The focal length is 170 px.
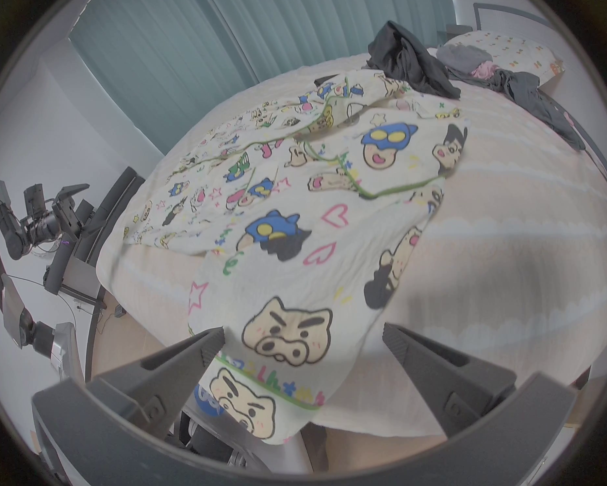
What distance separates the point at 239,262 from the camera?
0.134 metres

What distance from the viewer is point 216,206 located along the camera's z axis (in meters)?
0.206

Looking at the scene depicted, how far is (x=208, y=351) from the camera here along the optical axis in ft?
0.234

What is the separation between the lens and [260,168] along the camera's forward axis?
0.713ft

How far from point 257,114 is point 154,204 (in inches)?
13.53

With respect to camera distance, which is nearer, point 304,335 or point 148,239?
point 304,335

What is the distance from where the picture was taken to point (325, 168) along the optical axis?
0.175m

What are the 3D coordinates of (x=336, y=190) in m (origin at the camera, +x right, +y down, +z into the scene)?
(0.031, -0.050, 0.156)

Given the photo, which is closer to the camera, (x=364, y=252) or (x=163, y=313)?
(x=364, y=252)

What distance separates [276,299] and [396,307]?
7.9cm

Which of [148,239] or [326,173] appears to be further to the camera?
[148,239]

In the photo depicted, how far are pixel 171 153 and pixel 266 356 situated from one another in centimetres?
95.4

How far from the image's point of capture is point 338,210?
0.143m

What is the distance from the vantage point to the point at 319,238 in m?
0.132

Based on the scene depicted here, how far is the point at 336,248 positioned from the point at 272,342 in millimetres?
79

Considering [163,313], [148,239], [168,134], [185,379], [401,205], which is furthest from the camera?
[168,134]

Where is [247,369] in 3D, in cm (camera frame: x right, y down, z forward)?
(-3.6, 8.1, 8.9)

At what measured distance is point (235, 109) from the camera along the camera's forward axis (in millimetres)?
565

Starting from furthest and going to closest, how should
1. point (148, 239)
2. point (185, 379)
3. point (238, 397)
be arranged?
point (148, 239) → point (238, 397) → point (185, 379)

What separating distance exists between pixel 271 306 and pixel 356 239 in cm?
7.8

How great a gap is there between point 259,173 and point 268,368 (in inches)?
8.35

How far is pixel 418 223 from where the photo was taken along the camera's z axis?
0.373ft

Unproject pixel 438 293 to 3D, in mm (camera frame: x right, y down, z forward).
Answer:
(87, 32, 88)
